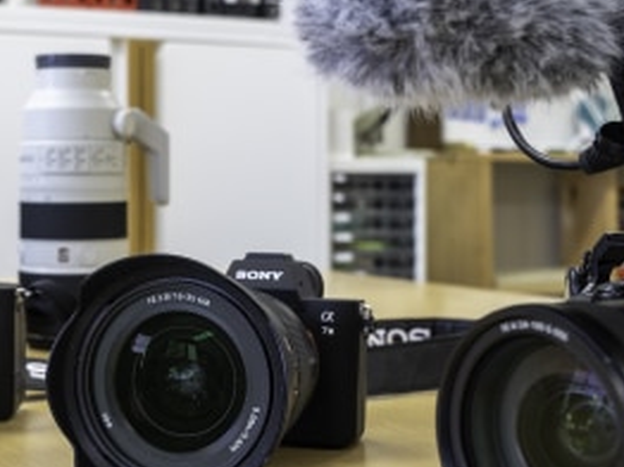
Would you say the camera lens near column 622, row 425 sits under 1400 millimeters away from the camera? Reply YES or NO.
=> YES
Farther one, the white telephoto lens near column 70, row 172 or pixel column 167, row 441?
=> white telephoto lens near column 70, row 172
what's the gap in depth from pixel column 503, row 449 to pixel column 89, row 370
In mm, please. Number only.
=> 134
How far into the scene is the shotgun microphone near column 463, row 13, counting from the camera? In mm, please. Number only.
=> 881
